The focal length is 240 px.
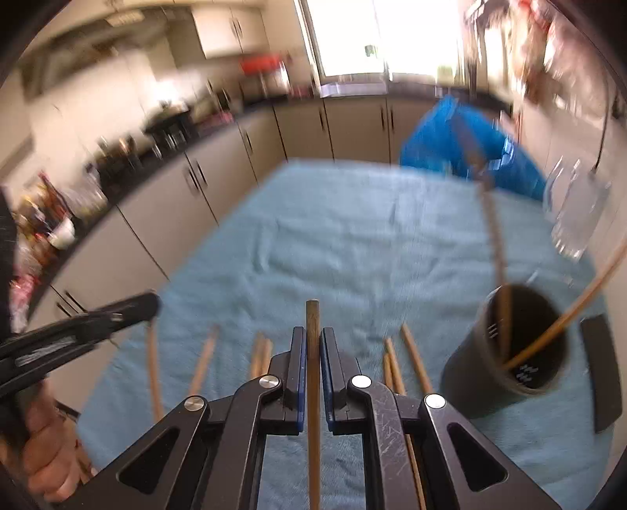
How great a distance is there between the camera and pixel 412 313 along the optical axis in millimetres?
234

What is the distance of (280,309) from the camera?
268mm

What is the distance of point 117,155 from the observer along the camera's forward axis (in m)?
0.700

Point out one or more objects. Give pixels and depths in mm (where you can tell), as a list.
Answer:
- cloth (353,235): 331 mm
- dark cup (513,345)
- clear glass jug (576,212)

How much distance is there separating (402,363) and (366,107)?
1.362 m

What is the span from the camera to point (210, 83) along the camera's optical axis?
1.306 meters

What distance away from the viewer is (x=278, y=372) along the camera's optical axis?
0.086m

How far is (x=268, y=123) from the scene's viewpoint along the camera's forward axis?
1305mm

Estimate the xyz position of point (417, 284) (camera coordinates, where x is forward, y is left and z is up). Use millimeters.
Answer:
(257, -124, -15)

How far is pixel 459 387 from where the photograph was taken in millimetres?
138

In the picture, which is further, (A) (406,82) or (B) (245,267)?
(A) (406,82)

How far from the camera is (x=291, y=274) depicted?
0.302m

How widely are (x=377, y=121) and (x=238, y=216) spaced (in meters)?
1.150

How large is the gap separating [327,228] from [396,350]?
0.205 meters

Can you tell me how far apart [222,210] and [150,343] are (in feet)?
3.778

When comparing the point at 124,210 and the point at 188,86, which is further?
the point at 188,86

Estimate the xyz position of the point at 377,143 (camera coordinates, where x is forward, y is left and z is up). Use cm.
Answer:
(123.5, -39.9, 75.4)

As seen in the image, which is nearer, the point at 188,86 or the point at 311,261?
the point at 311,261
